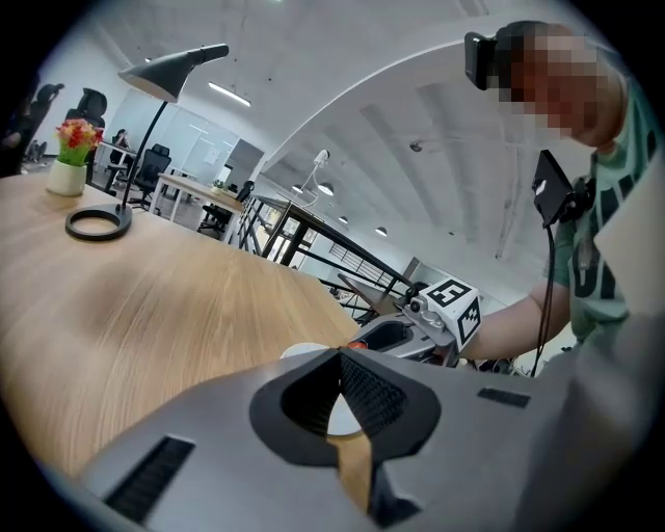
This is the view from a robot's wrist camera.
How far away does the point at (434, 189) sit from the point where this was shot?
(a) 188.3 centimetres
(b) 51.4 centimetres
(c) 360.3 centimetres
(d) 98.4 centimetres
c
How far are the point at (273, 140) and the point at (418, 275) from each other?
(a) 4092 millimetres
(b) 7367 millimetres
b
